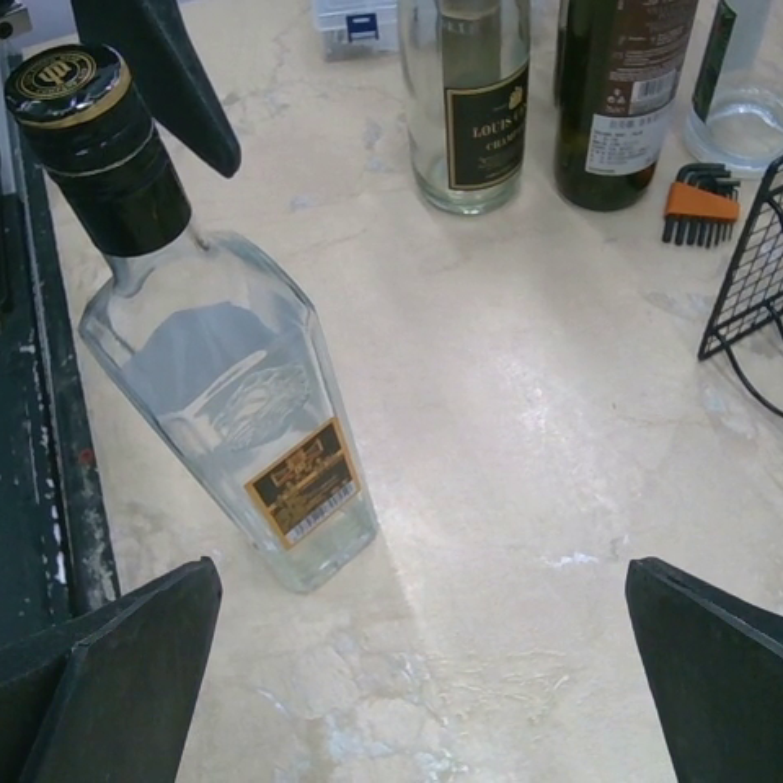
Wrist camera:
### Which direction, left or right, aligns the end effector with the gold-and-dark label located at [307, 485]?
left

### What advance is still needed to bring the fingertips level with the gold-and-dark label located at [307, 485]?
approx. 11.1 cm

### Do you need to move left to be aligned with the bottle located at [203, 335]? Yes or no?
yes

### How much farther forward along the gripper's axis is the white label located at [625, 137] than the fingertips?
approx. 36.7 cm

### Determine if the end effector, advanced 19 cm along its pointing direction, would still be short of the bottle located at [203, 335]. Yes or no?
no

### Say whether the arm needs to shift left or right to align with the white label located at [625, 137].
right

